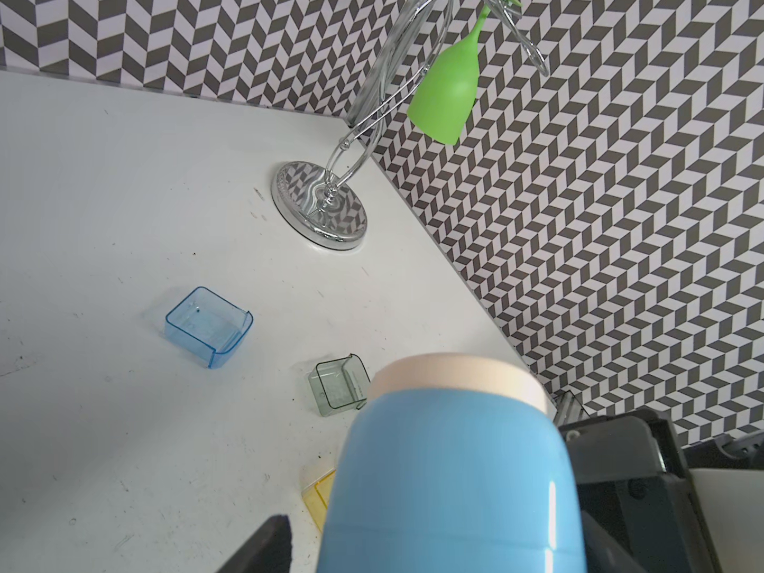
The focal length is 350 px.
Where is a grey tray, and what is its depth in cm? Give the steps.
Position in the image: (339, 384)
Edge pixels: (333, 360), (347, 411)
Span in the image = √((347 − 333)² + (411 − 360)²) = 53 px
Physical span ≈ 6.0 cm
Depth = focal length × physical span / span in the image = 350 × 6.0 / 53 = 39.6 cm
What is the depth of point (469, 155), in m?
0.701
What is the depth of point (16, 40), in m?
0.354
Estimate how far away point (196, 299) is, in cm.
36.7
